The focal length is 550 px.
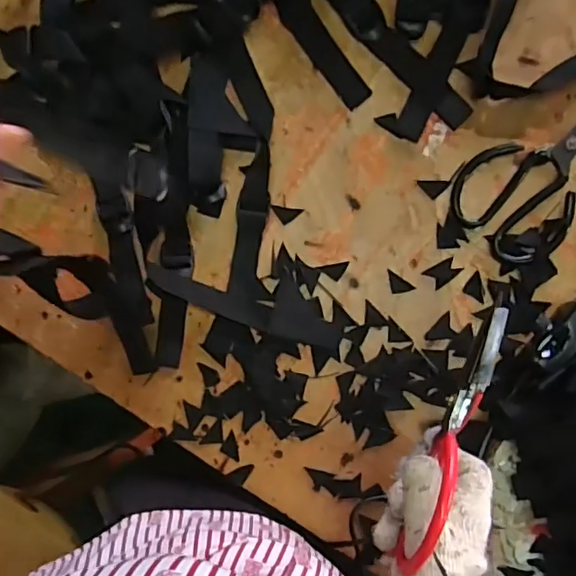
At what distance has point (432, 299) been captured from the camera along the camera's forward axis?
20.99 inches

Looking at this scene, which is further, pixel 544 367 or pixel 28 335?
pixel 28 335

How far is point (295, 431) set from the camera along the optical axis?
53.3 cm

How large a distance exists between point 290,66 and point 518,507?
47.0cm

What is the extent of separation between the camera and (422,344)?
0.531 metres

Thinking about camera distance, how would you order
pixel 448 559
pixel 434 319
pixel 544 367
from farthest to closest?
1. pixel 434 319
2. pixel 544 367
3. pixel 448 559

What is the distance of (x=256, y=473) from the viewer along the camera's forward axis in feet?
1.743

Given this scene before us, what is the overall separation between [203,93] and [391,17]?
18.4 cm

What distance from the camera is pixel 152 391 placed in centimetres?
55.0

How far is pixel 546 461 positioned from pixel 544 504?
4.3 cm

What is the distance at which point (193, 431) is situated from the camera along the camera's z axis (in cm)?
54.1

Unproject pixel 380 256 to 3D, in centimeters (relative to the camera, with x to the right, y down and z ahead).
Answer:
(9.0, -2.6, 54.5)

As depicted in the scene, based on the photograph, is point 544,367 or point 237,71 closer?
point 544,367

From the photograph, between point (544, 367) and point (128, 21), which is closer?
point (544, 367)

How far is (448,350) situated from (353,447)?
0.433 feet

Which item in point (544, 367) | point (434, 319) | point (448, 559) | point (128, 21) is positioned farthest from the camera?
point (128, 21)

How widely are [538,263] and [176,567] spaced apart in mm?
425

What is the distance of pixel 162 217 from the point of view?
563 mm

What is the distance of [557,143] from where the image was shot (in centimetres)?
52.8

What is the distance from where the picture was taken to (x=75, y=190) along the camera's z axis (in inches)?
22.79

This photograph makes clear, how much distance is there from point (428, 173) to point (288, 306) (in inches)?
7.15

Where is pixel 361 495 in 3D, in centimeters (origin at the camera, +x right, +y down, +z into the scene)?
(7.3, 20.7, 52.0)

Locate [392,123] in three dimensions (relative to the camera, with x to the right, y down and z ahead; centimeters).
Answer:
(9.9, -14.6, 55.2)
